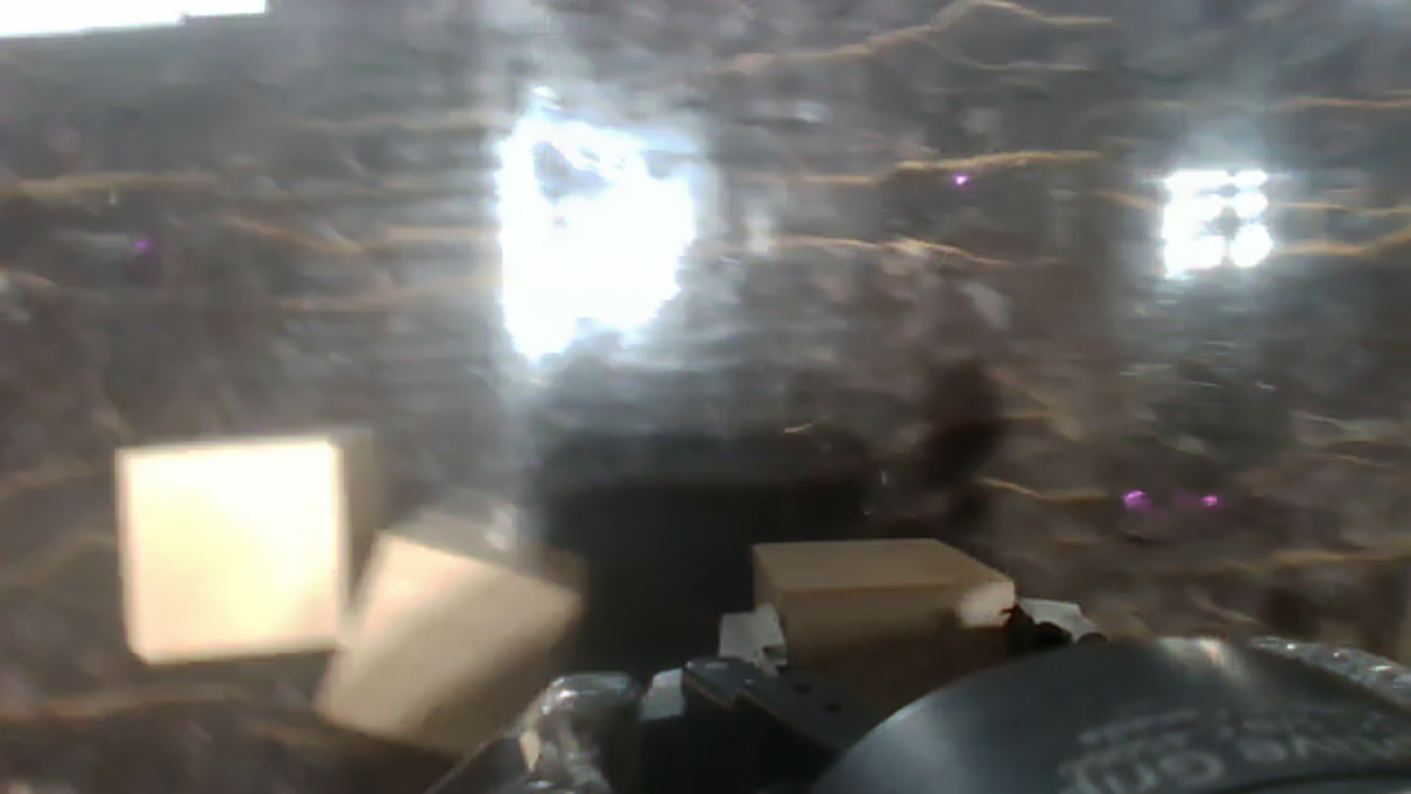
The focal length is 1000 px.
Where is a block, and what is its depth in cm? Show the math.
Position in the image: (248, 510)
Edge pixels: (245, 439), (261, 655)
Size in pixels = √((261 − 245)² + (655 − 439)²) = 217 px
Physical size ≈ 5.2 cm
Distance from the camera = focal length × physical size / size in pixels = 1000 × 5.2 / 217 = 24.0 cm
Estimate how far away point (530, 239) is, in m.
0.29
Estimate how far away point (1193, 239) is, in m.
0.31
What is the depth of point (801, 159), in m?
0.30
